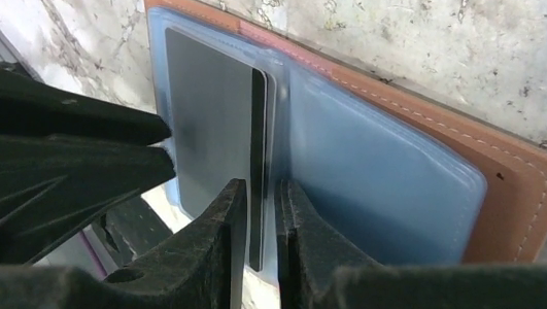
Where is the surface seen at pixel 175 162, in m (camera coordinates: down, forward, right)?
(0.003, 0.196, -0.042)

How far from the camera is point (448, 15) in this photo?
0.296 ft

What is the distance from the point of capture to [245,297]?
0.220 meters

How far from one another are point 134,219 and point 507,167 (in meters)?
0.277

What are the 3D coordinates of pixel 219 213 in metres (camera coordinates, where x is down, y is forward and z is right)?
(0.014, 0.111, -0.013)

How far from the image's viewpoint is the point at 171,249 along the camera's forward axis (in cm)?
8.9

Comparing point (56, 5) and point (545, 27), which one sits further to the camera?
point (56, 5)

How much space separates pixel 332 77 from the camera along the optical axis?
0.118m

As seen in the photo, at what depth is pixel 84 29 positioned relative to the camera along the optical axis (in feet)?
0.852

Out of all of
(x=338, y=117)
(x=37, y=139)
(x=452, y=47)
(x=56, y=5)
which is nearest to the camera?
(x=452, y=47)

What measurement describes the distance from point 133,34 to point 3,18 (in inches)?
11.69

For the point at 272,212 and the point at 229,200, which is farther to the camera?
the point at 272,212

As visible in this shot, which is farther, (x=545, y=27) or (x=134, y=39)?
(x=134, y=39)

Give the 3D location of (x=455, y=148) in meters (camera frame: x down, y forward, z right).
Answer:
(-0.001, 0.097, 0.040)

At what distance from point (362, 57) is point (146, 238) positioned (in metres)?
0.243

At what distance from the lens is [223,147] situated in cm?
16.3

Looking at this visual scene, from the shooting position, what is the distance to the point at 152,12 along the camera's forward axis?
0.168 metres

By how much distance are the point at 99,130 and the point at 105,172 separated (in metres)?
0.020

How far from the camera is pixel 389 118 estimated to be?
0.342ft

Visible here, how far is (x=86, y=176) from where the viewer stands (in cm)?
15.4

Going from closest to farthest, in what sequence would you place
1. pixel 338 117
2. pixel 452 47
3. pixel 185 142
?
pixel 452 47 → pixel 338 117 → pixel 185 142

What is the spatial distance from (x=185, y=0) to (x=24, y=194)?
86mm

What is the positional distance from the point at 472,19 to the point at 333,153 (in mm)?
50
